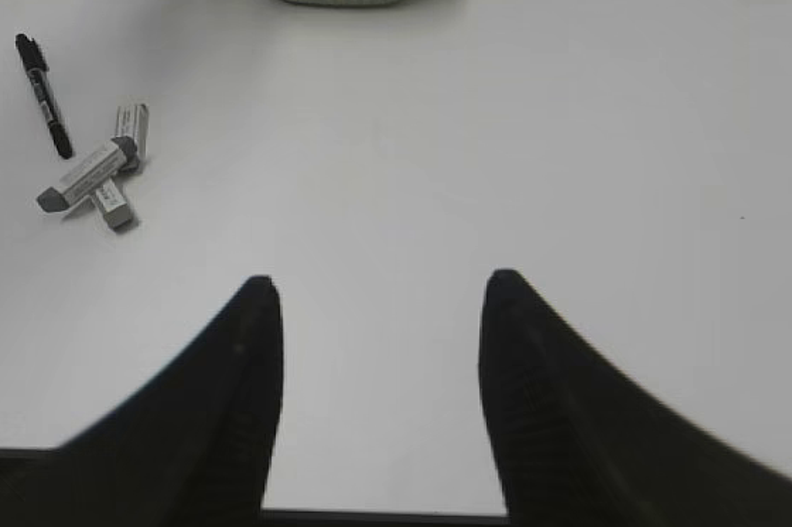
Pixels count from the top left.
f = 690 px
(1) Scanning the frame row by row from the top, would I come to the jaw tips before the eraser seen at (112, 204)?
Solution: no
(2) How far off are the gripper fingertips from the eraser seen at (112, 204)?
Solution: approximately 0.345 metres
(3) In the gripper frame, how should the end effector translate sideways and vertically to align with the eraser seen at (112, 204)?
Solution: 0.159 metres left; 0.114 metres down
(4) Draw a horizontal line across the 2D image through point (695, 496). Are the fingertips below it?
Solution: no
